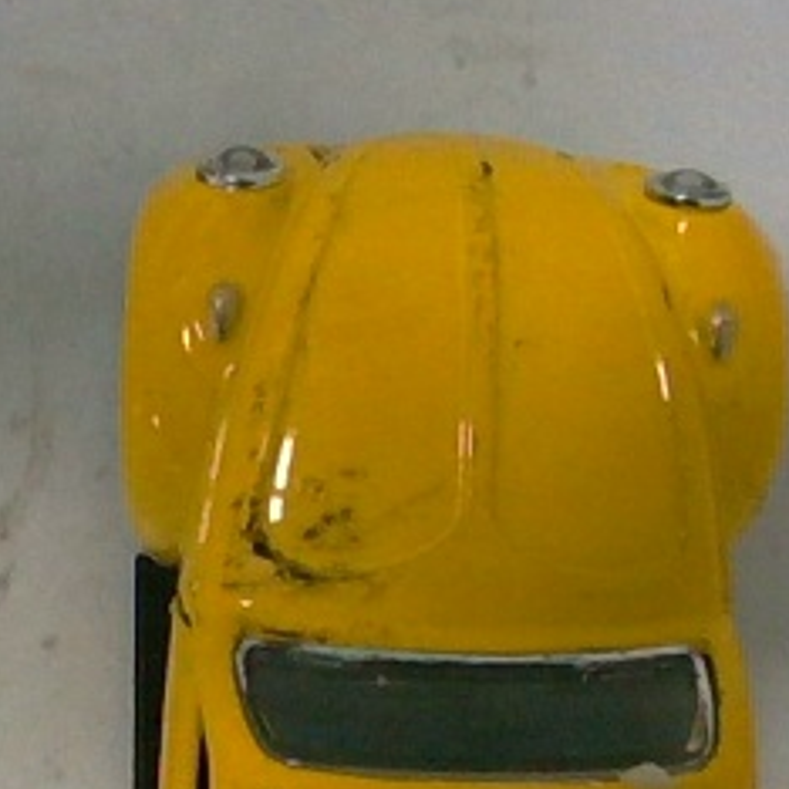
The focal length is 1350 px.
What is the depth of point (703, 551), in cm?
8.7
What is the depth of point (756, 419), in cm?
9.3
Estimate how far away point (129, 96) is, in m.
0.113
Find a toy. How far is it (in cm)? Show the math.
Position in the image: (453, 389)
Endpoints: (163, 751), (753, 751)
Apparent size = 753 − 163 = 590 px
Actual size ≈ 3.7 cm
Depth = focal length × actual size / apparent size = 1350 × 3.7 / 590 = 8.5 cm
